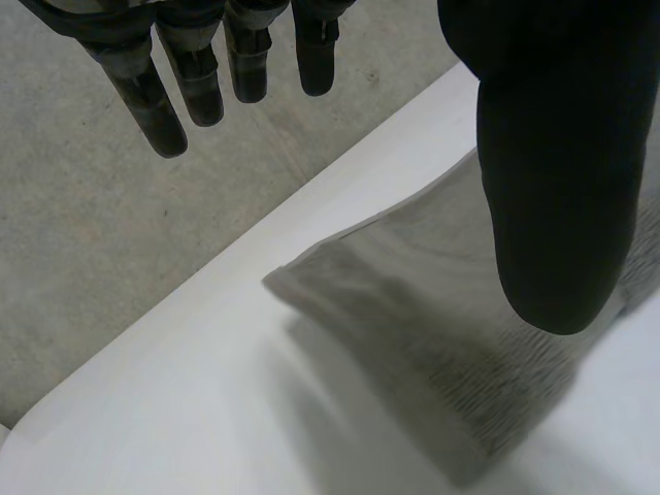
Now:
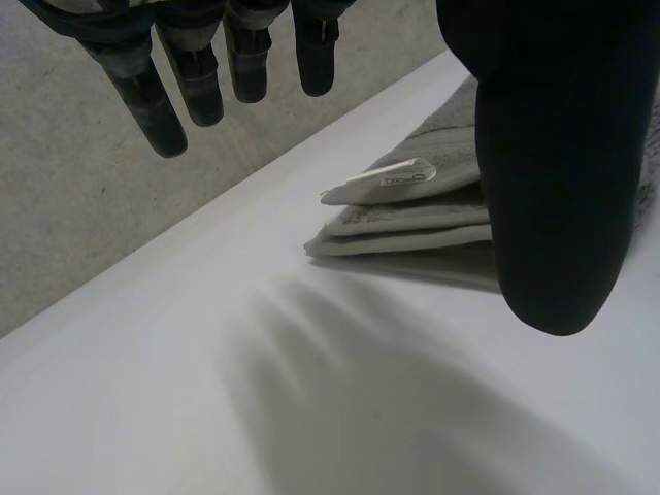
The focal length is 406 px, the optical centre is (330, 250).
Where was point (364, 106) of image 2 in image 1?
[412, 105]
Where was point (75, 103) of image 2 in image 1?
[135, 132]
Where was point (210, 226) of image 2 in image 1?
[274, 240]
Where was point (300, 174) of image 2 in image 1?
[359, 181]
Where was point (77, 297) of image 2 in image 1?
[151, 320]
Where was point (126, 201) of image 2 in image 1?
[187, 222]
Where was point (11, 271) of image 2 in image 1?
[88, 299]
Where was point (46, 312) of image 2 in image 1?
[123, 337]
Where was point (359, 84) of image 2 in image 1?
[404, 82]
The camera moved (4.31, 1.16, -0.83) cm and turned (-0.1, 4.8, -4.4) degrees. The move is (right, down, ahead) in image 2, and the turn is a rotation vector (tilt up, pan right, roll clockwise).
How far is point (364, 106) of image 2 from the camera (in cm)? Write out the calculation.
Match in image 1: (412, 105)
Lens distortion: small
With the camera's turn undone = (412, 105) rotated by (0.1, -4.8, 4.4) degrees = (388, 112)
Disparity in x = 388 − 364 = 24 px
Pixels from centre = 388 − 330 = 58 px
Depth = (focal length × move right − pixels from centre × move ahead) / disparity = (406 × 4.31 − 58 × (-0.83)) / 24 = (1749.86 − (-48.14)) / 24 = 1798 / 24 = 74.9 cm
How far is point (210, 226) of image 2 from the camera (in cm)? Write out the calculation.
Match in image 1: (274, 240)
Lens distortion: small
With the camera's turn undone = (274, 240) rotated by (0.1, -4.8, 4.4) degrees = (240, 233)
Disparity in x = 240 − 210 = 30 px
Pixels from centre = 240 − 330 = -90 px
Depth = (focal length × move right − pixels from centre × move ahead) / disparity = (406 × 4.31 − (-90) × (-0.83)) / 30 = (1749.86 − 74.7) / 30 = 1675.16 / 30 = 55.8 cm
